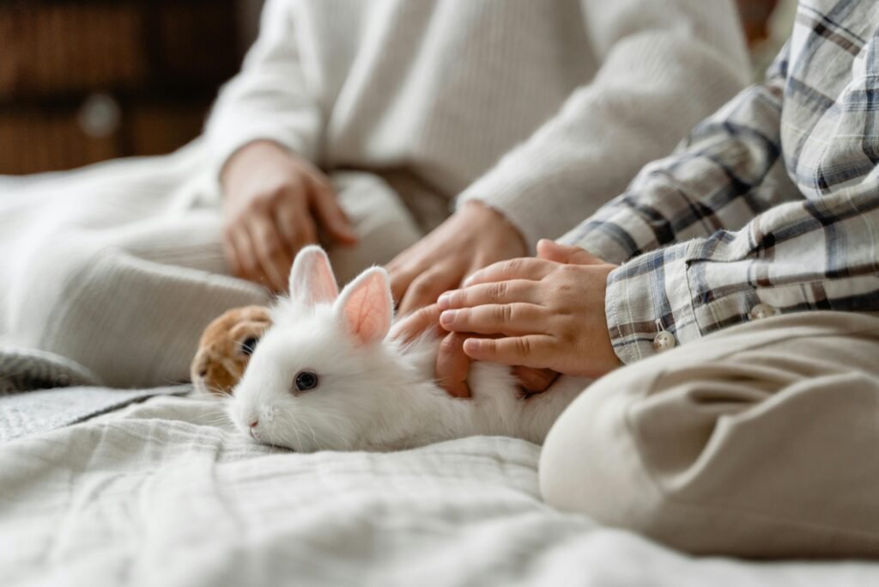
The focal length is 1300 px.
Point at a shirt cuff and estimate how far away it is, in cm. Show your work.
Location: (650, 304)
Opposite edges: (633, 362), (668, 247)
Apparent size = √((668 - 633)² + (362 - 247)²) = 120 px
Physical size ≈ 8.3 cm
Distance from the camera = focal length · physical size / apparent size = 1300 · 8.3 / 120 = 89.9 cm
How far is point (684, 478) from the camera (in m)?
0.725
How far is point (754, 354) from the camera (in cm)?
78.0
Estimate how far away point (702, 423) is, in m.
0.744
